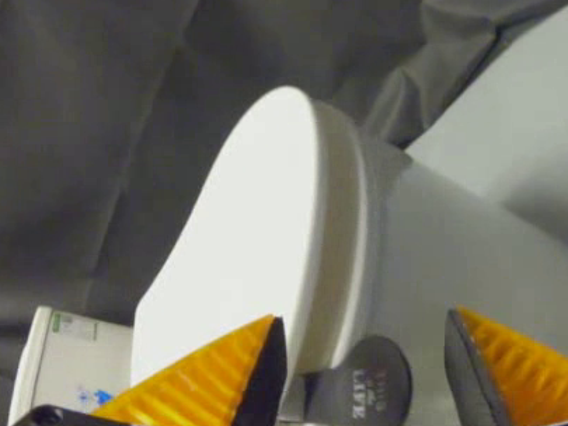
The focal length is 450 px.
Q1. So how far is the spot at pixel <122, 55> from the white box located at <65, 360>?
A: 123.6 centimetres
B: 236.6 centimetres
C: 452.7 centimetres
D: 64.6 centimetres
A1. D: 64.6 centimetres

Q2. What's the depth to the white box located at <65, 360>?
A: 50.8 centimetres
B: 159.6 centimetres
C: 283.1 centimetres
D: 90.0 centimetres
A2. A: 50.8 centimetres

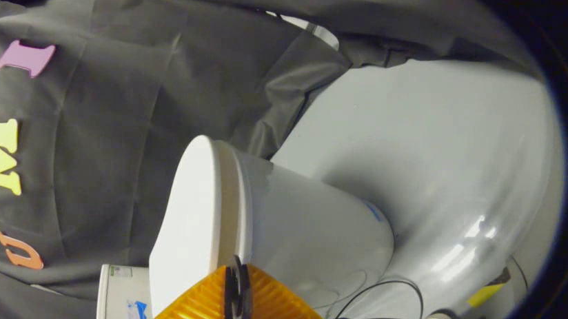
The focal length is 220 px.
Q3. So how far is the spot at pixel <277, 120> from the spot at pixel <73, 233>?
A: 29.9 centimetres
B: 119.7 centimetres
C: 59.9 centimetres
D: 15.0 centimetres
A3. B: 119.7 centimetres

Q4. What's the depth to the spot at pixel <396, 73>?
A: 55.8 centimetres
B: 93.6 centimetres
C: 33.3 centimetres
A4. A: 55.8 centimetres

